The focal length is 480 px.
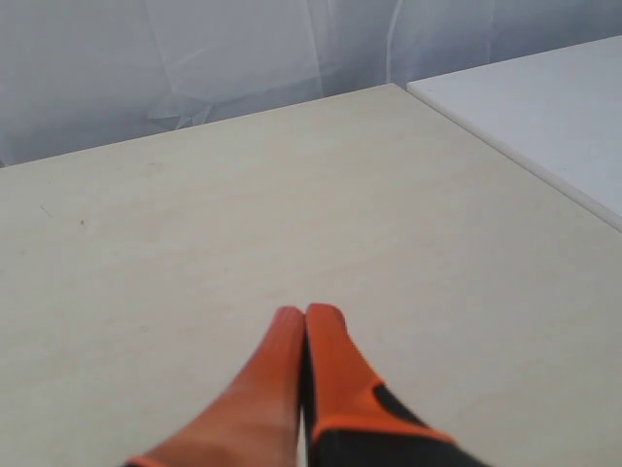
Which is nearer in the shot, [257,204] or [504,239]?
[504,239]

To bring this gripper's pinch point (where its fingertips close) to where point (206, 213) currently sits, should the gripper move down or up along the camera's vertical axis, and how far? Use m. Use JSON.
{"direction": "up", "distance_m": 0.031}

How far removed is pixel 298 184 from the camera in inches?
20.77

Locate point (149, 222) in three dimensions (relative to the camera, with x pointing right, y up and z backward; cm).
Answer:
(-16.5, -0.9, -49.4)

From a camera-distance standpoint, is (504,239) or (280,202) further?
(280,202)

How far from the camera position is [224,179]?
1.809ft

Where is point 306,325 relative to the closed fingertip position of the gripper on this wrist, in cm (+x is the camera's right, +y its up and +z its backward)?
(0.0, 0.8, 1.7)

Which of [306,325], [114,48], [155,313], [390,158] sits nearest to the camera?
[306,325]

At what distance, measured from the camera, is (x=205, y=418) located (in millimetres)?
70

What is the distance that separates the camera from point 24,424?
315mm

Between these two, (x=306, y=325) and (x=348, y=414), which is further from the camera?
(x=306, y=325)

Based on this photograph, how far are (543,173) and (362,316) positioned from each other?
0.270m

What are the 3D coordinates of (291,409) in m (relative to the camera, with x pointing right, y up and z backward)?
(-0.003, -0.030, -0.075)

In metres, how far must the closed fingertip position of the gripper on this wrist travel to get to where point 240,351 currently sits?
0.241

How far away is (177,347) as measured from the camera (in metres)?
0.355

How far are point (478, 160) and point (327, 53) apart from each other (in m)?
0.326

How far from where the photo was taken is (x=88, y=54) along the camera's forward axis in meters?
0.644

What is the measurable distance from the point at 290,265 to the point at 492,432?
0.201 meters

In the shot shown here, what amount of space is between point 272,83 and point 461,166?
0.347 meters

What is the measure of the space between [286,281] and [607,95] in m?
0.506

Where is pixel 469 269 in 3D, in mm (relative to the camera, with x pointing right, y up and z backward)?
(131, -46, -393)

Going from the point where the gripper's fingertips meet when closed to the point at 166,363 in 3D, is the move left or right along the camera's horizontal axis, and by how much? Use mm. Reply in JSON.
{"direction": "left", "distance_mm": 102}

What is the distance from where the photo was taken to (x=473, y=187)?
0.491 metres

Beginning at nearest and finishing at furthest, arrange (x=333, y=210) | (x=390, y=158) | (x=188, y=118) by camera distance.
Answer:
1. (x=333, y=210)
2. (x=390, y=158)
3. (x=188, y=118)

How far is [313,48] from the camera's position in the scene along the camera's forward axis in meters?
0.733

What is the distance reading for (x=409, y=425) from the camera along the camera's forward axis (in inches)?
2.74

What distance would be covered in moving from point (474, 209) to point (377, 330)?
0.178m
